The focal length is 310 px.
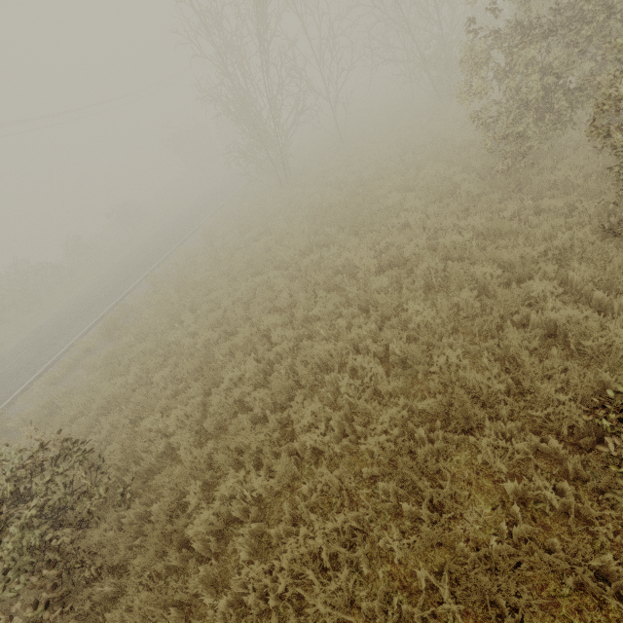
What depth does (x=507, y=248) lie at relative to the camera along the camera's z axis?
609cm

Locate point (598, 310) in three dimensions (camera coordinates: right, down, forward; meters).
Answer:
(4.45, -0.02, 4.84)

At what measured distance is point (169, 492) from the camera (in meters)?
5.14

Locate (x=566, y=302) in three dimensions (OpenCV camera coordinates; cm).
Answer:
(422, -15, 516)

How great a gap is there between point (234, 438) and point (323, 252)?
6189 millimetres

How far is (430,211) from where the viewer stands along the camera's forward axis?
8664 millimetres

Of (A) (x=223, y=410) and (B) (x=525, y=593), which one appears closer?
(B) (x=525, y=593)

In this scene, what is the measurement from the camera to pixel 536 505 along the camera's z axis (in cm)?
344

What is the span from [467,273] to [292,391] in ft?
14.0

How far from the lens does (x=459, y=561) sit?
3.37m

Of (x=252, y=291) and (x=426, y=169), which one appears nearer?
(x=252, y=291)

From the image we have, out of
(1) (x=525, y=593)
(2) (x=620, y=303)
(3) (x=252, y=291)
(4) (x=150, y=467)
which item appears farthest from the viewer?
(3) (x=252, y=291)

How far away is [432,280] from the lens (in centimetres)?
648

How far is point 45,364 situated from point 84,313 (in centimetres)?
366

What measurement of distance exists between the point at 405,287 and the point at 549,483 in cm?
443

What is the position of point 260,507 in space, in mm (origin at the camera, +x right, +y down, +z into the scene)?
(-779, 2991, 4750)

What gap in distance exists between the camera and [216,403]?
6.25 m

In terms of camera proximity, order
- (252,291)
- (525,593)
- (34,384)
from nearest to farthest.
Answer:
(525,593)
(252,291)
(34,384)

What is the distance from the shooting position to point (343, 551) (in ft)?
12.3

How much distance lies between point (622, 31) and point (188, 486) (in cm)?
1216

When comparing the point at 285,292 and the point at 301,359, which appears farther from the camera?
the point at 285,292

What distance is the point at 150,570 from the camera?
4.48 meters

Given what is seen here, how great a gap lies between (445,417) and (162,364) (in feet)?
26.3
